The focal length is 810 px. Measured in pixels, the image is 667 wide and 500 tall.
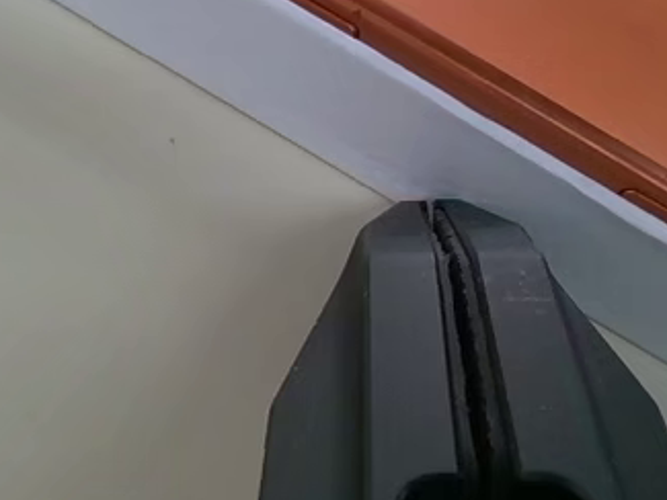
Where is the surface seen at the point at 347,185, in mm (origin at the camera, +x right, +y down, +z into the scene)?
(2, -8, 104)

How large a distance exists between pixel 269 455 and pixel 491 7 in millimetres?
64

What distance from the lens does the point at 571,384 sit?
0.06 m

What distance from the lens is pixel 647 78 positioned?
0.10m

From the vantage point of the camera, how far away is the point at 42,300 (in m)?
0.09

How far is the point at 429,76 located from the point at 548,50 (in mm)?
16

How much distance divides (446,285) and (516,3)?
0.05 m

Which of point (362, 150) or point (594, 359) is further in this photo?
point (362, 150)

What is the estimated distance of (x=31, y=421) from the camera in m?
0.09

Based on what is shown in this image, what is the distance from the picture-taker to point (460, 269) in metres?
0.07

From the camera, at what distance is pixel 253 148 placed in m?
0.10

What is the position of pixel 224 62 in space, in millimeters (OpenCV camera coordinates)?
(-13, -23, 98)

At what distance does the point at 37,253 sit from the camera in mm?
91

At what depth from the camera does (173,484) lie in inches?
3.36

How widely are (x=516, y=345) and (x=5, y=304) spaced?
0.183ft

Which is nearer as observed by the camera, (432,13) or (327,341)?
(327,341)

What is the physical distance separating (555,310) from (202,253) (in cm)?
4.4

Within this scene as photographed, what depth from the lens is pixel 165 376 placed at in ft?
0.30

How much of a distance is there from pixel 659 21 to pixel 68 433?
0.304 ft

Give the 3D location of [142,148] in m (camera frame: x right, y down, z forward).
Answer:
(-0.023, -0.012, 0.098)

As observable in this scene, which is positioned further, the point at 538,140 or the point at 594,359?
the point at 538,140
